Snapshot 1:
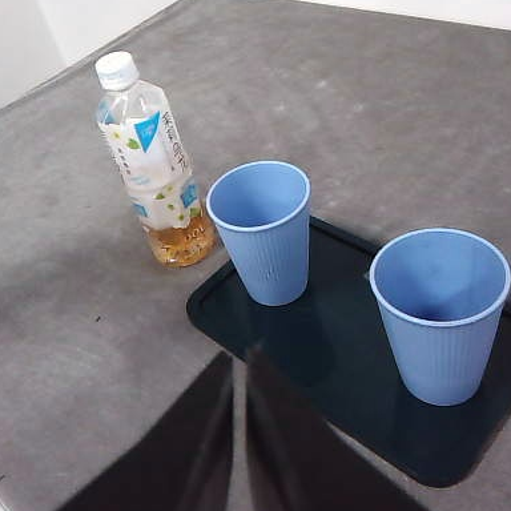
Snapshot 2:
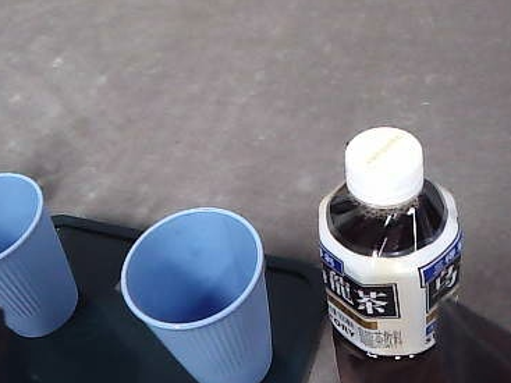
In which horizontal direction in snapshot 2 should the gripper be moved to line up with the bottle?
right
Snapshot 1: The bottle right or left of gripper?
left
